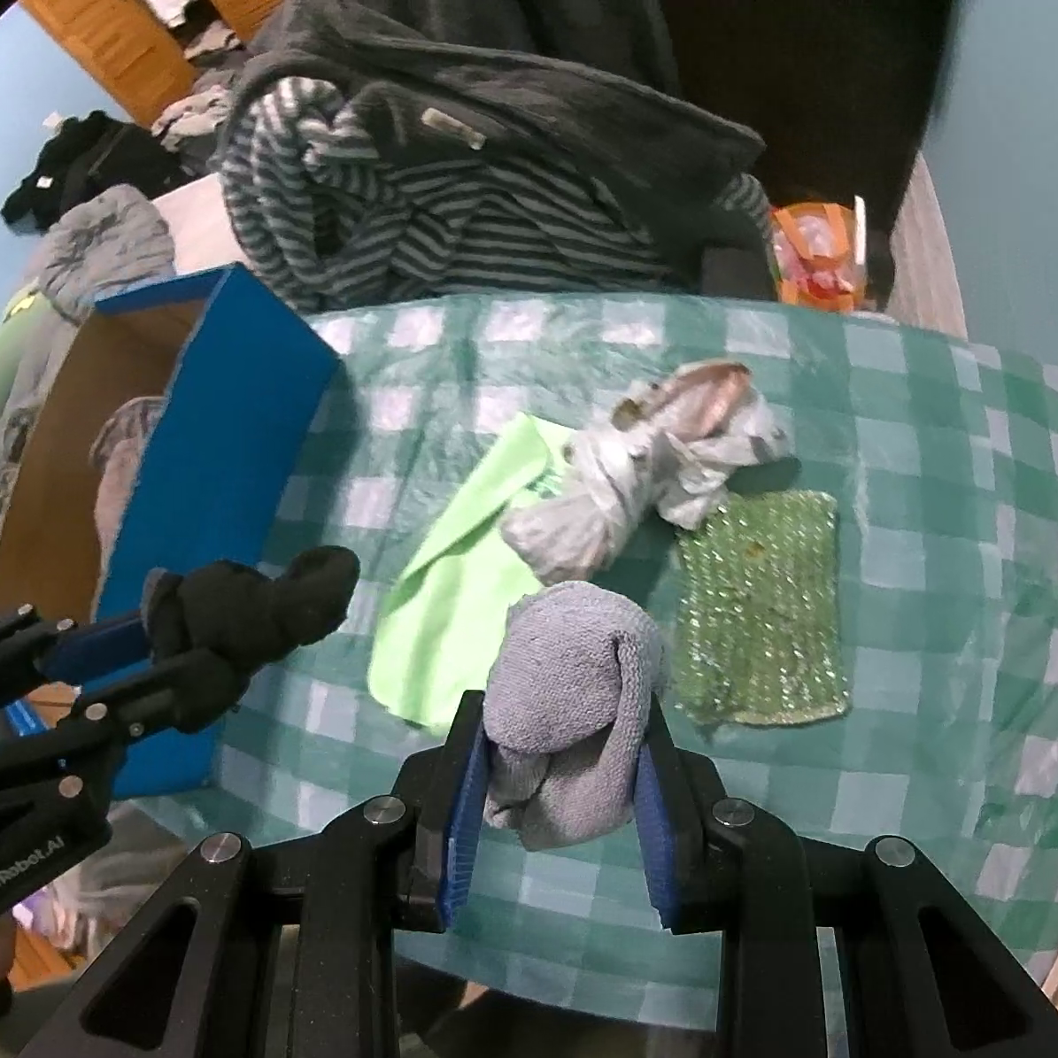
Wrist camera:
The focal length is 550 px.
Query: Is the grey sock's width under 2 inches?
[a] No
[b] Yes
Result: [b]
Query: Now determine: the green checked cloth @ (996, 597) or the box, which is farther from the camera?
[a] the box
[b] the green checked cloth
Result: [a]
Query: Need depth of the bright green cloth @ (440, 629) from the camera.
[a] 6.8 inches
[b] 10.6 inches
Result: [b]
